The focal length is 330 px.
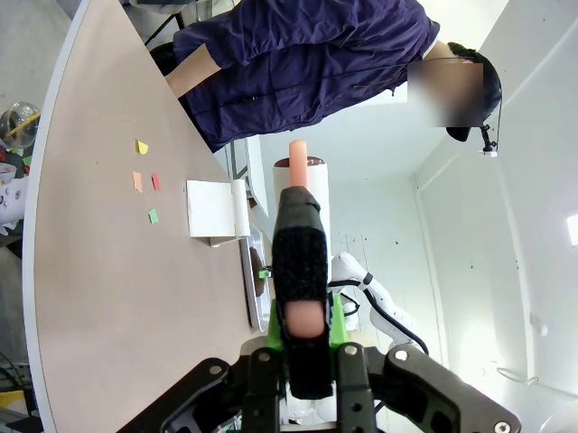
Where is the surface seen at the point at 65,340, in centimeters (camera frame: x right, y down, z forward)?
(-17.5, 8.2, 19.6)

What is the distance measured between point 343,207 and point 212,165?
3.40 metres

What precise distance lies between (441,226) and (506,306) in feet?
4.25

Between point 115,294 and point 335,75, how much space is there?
0.67 metres

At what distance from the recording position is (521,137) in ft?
6.23

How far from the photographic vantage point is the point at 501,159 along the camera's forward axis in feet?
7.13

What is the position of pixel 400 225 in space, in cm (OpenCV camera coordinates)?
(130.2, -9.5, 389.0)

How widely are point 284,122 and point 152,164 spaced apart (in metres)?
0.48

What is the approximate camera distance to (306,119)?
2.713 feet

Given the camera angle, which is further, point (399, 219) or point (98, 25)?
point (399, 219)

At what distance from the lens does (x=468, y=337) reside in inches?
113.82

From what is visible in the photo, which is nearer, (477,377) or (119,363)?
(119,363)

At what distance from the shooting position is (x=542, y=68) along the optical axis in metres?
1.50

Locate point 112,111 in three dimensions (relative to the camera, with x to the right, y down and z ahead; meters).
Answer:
(-0.205, -0.137, 0.309)

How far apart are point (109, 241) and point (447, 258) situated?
11.585 feet

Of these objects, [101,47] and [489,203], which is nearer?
[101,47]

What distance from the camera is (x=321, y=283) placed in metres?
0.10

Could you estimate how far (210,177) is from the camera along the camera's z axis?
28.92 inches

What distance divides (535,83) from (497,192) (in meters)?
0.96

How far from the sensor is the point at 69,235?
0.23 m

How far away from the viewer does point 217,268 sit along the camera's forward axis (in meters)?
0.68

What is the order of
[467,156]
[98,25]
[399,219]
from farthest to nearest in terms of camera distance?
[399,219] > [467,156] > [98,25]

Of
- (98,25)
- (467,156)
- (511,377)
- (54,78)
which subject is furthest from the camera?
(467,156)
